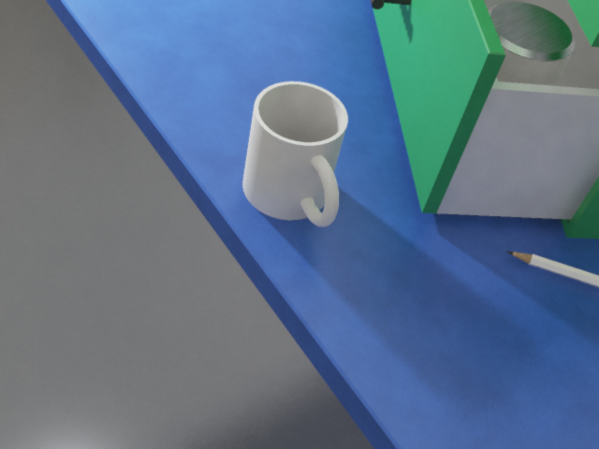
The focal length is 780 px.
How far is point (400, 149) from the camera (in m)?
0.673
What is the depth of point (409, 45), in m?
0.664
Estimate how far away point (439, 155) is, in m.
0.580
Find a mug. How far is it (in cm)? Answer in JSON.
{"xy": [291, 164], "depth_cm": 55.5}
